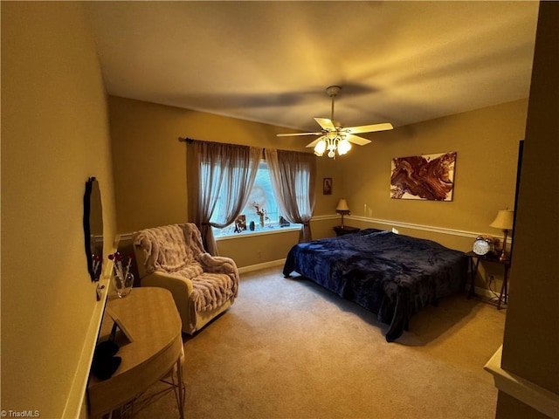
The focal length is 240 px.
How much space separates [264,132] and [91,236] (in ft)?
10.5

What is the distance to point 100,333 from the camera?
1.32 meters

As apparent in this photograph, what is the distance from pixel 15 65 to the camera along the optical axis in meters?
0.58

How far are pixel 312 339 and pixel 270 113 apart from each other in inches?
118

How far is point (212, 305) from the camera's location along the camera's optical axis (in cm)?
246

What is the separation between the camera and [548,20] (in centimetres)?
63

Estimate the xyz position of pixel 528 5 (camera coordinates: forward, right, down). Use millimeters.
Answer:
(1408, 1493, -1221)

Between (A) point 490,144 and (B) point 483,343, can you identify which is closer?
(B) point 483,343

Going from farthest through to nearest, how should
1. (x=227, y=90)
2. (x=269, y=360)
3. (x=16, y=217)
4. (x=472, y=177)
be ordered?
(x=472, y=177) → (x=227, y=90) → (x=269, y=360) → (x=16, y=217)

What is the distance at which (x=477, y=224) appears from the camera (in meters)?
3.33

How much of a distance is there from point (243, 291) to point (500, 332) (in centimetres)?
292

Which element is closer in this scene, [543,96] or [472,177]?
[543,96]

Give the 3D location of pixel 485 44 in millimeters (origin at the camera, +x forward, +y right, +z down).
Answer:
(1800, 1574, -1260)

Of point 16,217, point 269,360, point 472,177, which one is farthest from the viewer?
point 472,177

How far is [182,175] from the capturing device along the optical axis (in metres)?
3.40

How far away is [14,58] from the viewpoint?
0.58 m

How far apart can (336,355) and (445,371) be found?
2.83 feet

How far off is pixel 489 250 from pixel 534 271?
306cm

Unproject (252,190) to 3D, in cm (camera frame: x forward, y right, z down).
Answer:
(421, -48, -34)

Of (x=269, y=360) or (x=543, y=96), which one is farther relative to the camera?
(x=269, y=360)

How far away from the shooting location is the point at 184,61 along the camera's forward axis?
2.07 m

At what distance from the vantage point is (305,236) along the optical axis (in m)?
4.59

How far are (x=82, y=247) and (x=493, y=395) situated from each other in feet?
9.27
